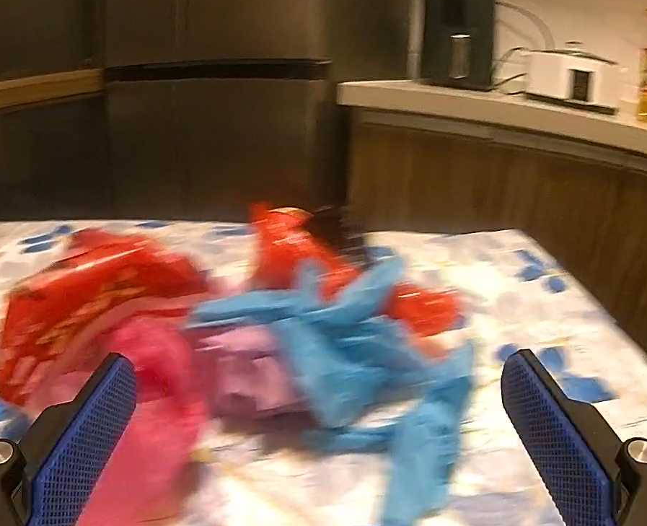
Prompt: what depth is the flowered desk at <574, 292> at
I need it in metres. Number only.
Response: 0.437

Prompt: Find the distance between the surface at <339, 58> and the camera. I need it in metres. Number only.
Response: 0.909

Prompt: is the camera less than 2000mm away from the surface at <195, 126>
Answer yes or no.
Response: Yes.

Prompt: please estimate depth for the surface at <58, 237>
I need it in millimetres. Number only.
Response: 480

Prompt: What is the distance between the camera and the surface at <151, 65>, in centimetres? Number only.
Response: 100.8

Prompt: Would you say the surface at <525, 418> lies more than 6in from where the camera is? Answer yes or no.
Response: No.

